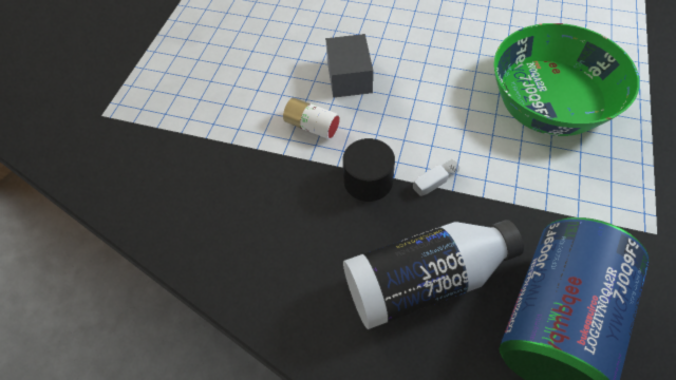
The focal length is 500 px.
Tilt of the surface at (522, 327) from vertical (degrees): 33
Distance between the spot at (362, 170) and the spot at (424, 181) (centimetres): 5.9
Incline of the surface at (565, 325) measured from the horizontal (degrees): 15
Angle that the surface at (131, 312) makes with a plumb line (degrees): 90
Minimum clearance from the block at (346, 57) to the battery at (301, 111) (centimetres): 3.0
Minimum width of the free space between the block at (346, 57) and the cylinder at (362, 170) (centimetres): 8.5
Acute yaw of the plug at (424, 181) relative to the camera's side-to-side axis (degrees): 34
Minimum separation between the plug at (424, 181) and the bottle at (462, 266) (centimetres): 4.9
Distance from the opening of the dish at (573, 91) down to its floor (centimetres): 3.6
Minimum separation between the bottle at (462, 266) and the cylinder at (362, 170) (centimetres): 5.8
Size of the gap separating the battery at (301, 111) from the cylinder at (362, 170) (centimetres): 3.5
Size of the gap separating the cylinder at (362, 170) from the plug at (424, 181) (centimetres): 1.8
